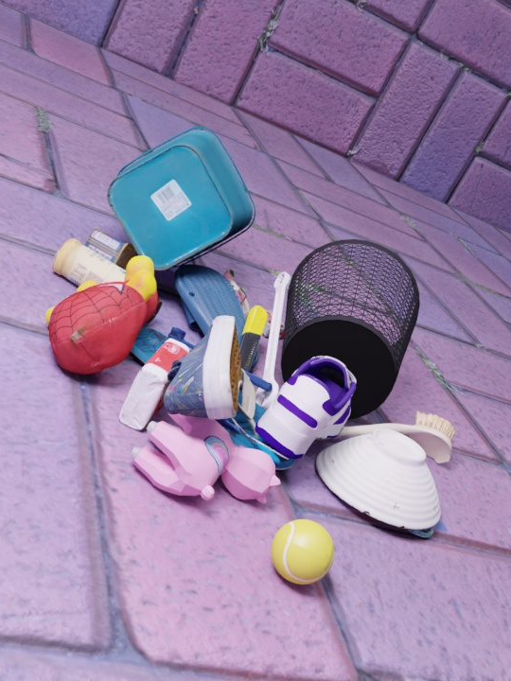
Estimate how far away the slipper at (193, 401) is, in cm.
113.0
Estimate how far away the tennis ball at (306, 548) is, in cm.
89.4
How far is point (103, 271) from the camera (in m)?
1.214
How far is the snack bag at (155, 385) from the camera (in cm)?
103.7
